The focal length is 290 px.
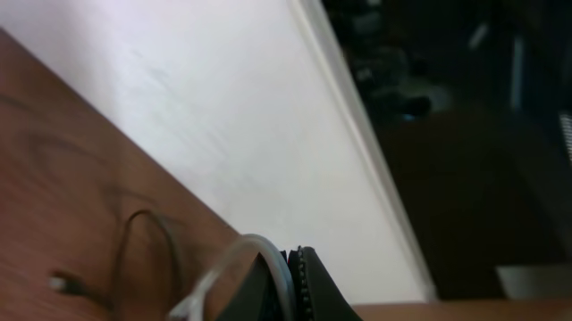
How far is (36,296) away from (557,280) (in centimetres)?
117.9

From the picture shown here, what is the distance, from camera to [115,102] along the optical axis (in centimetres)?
44.9

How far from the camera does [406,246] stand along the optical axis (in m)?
0.694

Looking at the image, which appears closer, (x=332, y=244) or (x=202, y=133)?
(x=202, y=133)

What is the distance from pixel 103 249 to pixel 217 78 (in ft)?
0.982

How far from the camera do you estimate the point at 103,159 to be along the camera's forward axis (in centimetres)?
45.3

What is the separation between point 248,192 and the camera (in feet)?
1.934

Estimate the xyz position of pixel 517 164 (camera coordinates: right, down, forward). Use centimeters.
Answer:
(63.2, 1.0, 79.4)

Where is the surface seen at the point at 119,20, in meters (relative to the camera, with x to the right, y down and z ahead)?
(-0.207, -0.172, 0.352)

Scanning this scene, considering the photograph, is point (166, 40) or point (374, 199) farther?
point (374, 199)

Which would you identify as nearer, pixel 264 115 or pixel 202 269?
pixel 264 115

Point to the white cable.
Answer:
(281, 268)

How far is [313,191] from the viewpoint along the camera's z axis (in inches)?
22.29

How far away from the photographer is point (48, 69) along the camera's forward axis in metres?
0.411

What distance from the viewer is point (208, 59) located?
37.8 centimetres

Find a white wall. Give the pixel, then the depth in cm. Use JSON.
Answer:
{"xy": [249, 125], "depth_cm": 45.5}

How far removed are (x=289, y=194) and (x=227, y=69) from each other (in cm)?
28.4

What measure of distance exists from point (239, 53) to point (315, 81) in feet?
0.348

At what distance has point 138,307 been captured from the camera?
447 millimetres
